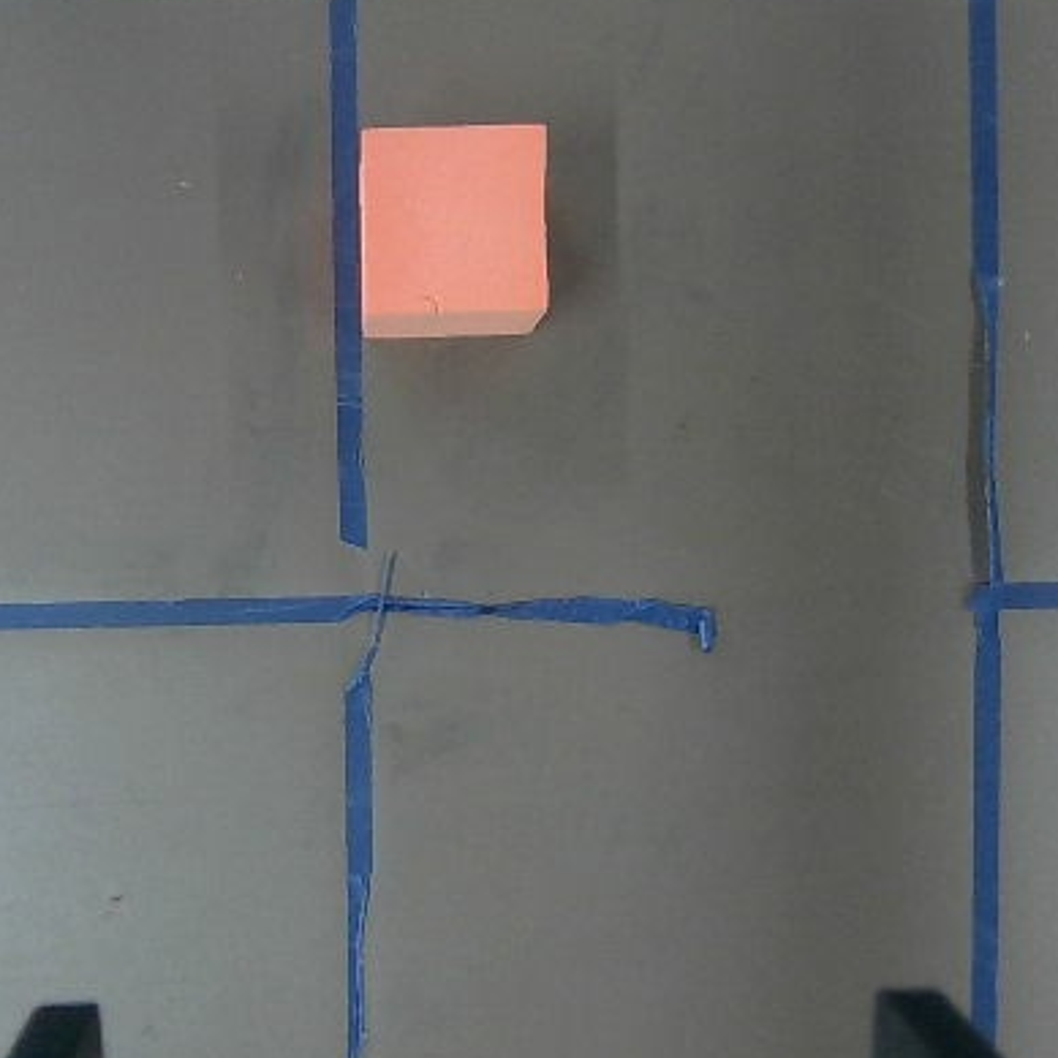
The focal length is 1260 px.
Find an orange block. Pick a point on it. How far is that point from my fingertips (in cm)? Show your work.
Where the fingertips would meet: at (480, 1028), depth ≈ 16.0 cm
Orange block: at (455, 267), depth ≈ 41.5 cm
Forward = object depth - fingertip depth = 41.5 - 16.0 = 25.5 cm
Right of the fingertips ≈ 1.1 cm
Down from the fingertips ≈ -15.8 cm
Total distance = sqrt(forward^2 + right^2 + down^2) = sqrt(25.5^2 + 1.1^2 + (-15.8)^2) = 30.0 cm
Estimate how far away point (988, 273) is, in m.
0.470
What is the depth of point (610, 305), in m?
0.473
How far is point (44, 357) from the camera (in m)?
0.475
